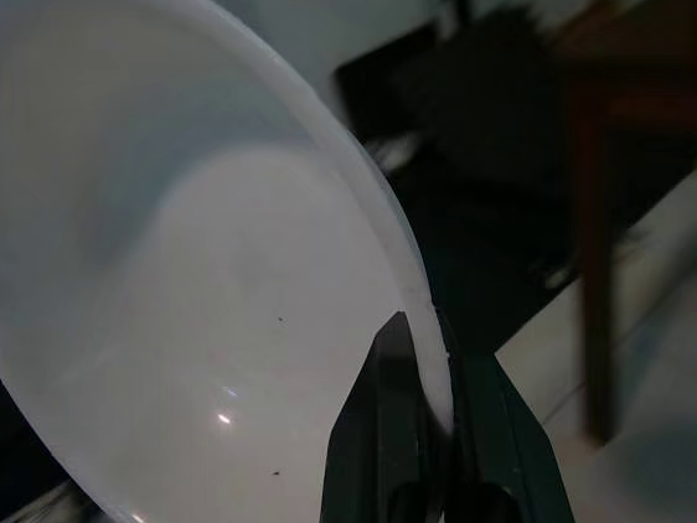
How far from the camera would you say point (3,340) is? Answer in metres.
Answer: 0.149
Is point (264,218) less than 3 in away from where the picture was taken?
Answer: no
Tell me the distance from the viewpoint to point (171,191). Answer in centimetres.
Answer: 13.0
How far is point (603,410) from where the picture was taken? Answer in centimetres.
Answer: 80.8
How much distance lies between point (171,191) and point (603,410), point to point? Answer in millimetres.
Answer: 861
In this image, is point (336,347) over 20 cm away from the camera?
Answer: no
